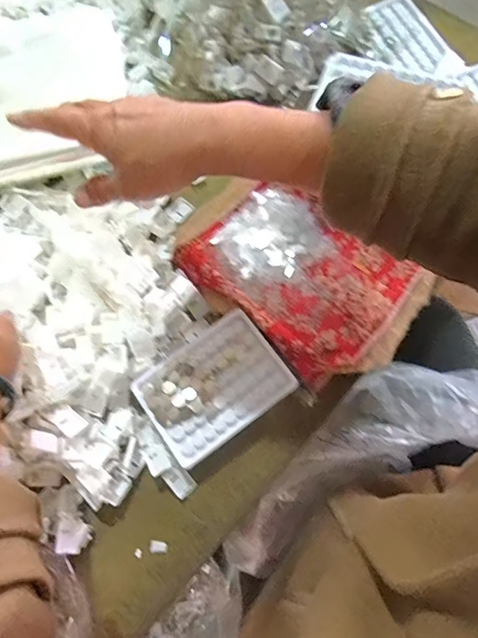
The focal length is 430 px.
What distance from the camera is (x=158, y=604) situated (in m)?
0.379

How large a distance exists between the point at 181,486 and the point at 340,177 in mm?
299

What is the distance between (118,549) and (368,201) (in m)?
0.357

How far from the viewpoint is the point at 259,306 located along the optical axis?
1.421ft

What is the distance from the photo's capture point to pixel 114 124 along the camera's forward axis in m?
0.289

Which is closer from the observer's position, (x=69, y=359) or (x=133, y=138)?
(x=133, y=138)

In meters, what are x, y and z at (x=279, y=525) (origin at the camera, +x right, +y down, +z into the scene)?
(0.045, 0.230, 0.483)

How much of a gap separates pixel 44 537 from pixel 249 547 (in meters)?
0.214

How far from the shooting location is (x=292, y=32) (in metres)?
0.474

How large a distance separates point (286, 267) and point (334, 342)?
0.295ft

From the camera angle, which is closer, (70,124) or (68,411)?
(70,124)

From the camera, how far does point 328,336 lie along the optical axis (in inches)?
16.66

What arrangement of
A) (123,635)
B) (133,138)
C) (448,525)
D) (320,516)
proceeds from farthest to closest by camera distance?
1. (320,516)
2. (123,635)
3. (133,138)
4. (448,525)

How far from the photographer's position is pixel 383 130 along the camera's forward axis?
235mm

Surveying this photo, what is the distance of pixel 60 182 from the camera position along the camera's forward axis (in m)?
0.492

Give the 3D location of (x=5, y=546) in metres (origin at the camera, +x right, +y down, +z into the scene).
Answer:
(-0.122, 0.119, 0.228)

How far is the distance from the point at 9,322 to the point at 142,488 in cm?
19.0

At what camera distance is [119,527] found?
15.54 inches

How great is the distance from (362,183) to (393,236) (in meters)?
0.039

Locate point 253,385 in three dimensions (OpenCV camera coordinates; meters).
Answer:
(0.014, 0.062, 0.408)

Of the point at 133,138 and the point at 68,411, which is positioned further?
the point at 68,411

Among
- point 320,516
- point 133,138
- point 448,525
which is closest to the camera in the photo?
point 448,525

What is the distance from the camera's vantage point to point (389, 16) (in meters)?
0.543
